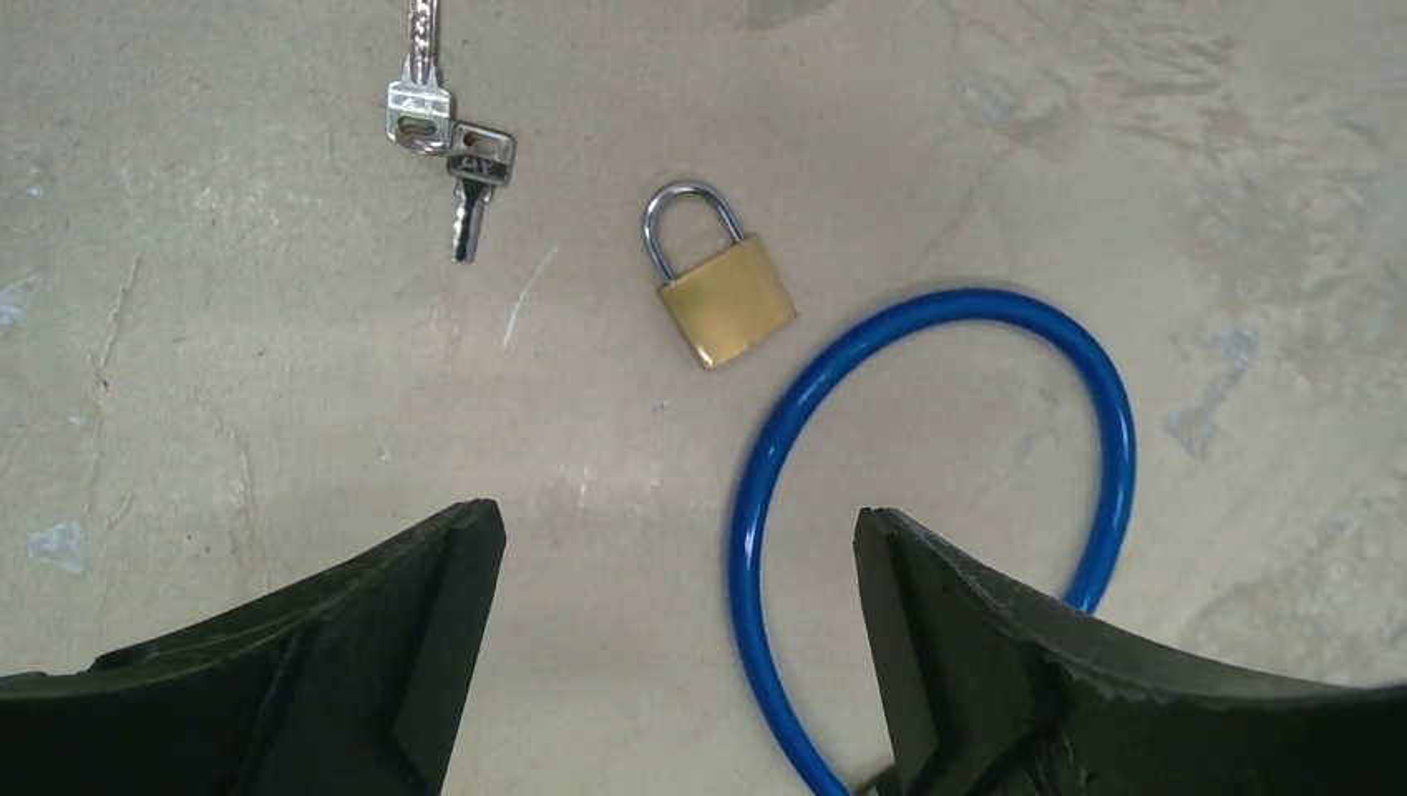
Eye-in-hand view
Question: The brass padlock — depth (inches)? No need to be exact. Answer in JSON.
Answer: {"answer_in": 9}

Question: Say the depth of the silver shackle. (in inches) No need to be exact. Answer in JSON.
Answer: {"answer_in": 9}

Question: Measure the key at (417, 100) to the brass padlock at (730, 302), straight line. (in inches) No need to be exact. Answer in JSON.
Answer: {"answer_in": 4}

Question: Give me the depth of the key at (417, 100). (in inches) No need to be exact. Answer in JSON.
Answer: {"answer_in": 8}

